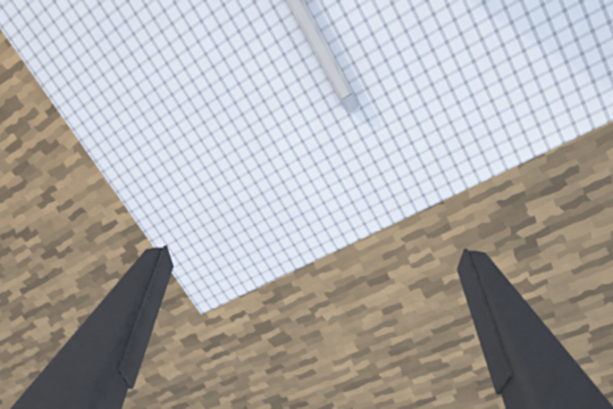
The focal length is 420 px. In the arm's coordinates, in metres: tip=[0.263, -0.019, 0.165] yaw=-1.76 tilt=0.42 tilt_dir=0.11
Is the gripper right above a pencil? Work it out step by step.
Pencil: pixel (324, 55)
Spot straight below the gripper: (351, 138)
Offset right in the image ≈ -0.021 m
Offset up in the image ≈ 0.060 m
Image right, in the arm's axes = (cos(yaw), sin(yaw)) = (cos(-1.76), sin(-1.76)) = (-0.188, -0.982)
Image up, in the arm's axes = (-sin(yaw), cos(yaw)) = (0.982, -0.188)
Move = offset right · image right + offset up · image up = -0.021 · (-0.188, -0.982) + 0.060 · (0.982, -0.188) = (0.063, 0.009) m
Target = tip + move = (0.263, -0.019) + (0.063, 0.009) = (0.326, -0.010) m
Length of the move = √(0.063² + 0.009²) = 0.064 m
Lined up (within 0.02 m)? 0.064 ≥ 0.02, so no
